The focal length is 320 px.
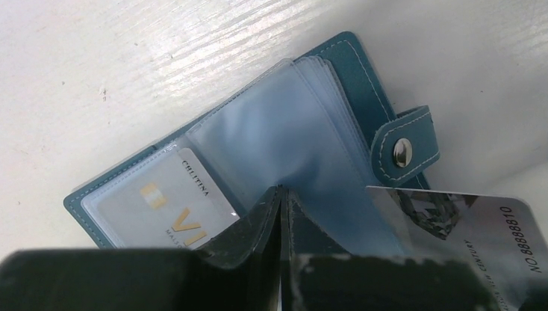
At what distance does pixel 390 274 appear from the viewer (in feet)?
0.103

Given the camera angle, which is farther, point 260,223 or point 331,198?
point 331,198

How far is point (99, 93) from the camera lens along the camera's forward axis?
15.0cm

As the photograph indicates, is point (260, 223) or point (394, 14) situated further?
point (394, 14)

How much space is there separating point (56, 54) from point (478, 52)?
0.586 ft

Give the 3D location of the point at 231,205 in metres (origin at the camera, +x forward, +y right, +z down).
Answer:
(0.143, -0.018, 0.022)

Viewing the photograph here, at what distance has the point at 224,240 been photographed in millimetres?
86

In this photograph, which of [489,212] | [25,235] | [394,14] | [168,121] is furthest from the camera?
[25,235]

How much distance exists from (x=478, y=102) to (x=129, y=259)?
14.3cm

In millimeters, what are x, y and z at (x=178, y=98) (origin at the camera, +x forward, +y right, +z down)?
(146, -42, -25)

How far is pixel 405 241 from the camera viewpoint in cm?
12.0

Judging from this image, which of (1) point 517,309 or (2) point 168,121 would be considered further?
(2) point 168,121

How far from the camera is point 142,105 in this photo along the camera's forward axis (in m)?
0.149

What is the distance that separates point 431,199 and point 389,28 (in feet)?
0.234

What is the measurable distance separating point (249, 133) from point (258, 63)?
3.0 centimetres

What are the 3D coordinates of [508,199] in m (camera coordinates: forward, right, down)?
(0.074, 0.056, 0.011)

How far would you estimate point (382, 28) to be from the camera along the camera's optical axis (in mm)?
126

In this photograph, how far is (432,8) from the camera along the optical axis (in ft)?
0.400

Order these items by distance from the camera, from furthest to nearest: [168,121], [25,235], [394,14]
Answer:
1. [25,235]
2. [168,121]
3. [394,14]

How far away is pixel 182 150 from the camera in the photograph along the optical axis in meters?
0.139

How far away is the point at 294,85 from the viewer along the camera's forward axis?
0.131 meters

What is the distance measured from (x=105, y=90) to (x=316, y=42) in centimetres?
9.5

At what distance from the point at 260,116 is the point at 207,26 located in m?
0.042
